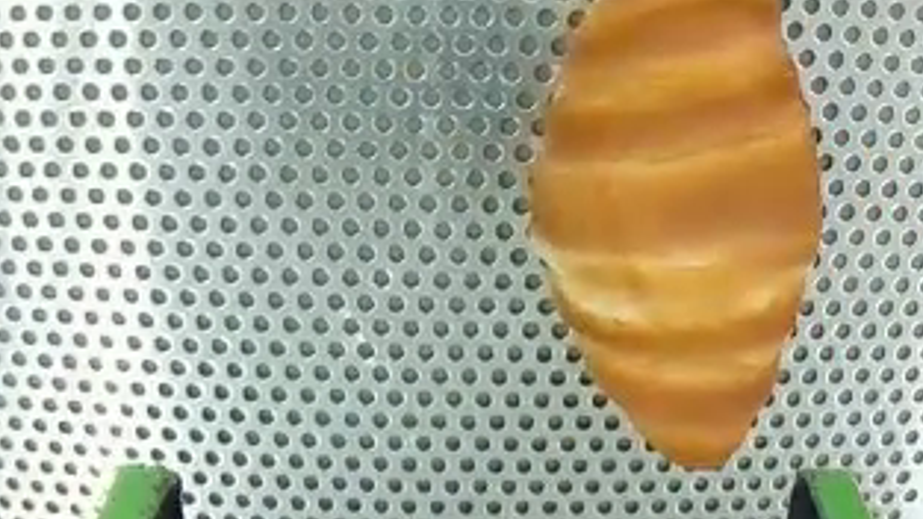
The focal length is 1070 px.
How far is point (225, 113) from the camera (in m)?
0.271
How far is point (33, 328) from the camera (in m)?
0.284
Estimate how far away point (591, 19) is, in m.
0.249
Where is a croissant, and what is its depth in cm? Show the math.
Pixel: (673, 193)
Opposite edges: (543, 132), (820, 215)
Apparent size = √((820 − 543)² + (215 − 132)²) = 289 px
True size ≈ 6.8 cm
Depth = focal length × true size ÷ apparent size = 1070 × 6.8 ÷ 289 = 25.2 cm
